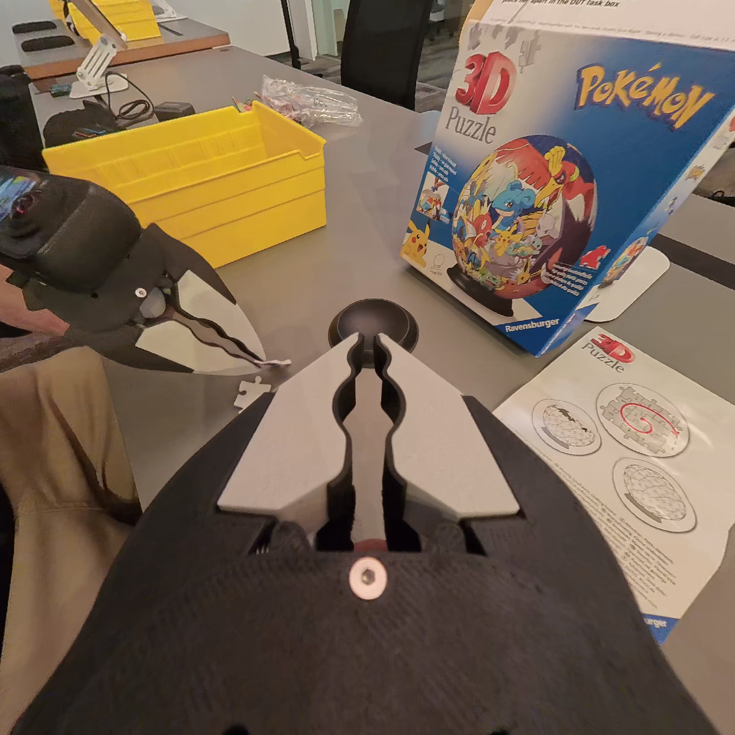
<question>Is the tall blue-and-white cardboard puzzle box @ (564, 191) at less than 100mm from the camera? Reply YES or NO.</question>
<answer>NO</answer>
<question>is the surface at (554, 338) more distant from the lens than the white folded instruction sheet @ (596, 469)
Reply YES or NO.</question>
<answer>YES</answer>
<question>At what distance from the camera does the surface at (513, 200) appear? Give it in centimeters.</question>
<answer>24.8</answer>
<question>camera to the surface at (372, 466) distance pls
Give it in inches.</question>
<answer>9.3</answer>
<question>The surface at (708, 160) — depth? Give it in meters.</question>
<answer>0.183</answer>
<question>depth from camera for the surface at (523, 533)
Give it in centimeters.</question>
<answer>6.0</answer>
